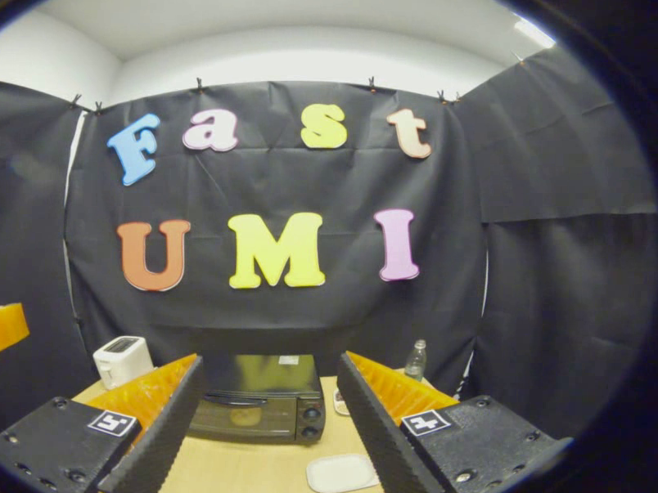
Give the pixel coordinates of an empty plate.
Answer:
(342, 473)

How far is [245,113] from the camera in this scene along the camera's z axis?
963mm

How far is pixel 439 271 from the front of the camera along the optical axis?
104.2cm

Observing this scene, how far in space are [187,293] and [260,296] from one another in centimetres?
28.0

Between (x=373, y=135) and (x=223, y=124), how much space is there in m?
0.65

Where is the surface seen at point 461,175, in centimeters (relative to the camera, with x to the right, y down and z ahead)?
(66.8, -39.0, 112.7)

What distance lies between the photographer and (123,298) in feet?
2.44

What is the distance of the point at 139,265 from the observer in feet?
2.62

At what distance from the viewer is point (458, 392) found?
101.6cm

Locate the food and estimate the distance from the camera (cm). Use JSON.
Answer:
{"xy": [245, 417], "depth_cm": 41.1}

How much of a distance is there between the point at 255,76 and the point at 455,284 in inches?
56.35

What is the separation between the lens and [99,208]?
2.374ft

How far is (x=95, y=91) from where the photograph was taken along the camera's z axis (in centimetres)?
66.6

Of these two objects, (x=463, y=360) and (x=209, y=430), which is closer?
(x=209, y=430)

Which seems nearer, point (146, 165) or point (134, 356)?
point (134, 356)

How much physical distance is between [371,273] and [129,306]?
0.94 m

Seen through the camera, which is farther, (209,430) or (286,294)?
(286,294)

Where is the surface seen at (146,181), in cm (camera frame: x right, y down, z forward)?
(-71.1, -31.2, 83.7)

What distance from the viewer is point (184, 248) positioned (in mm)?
863
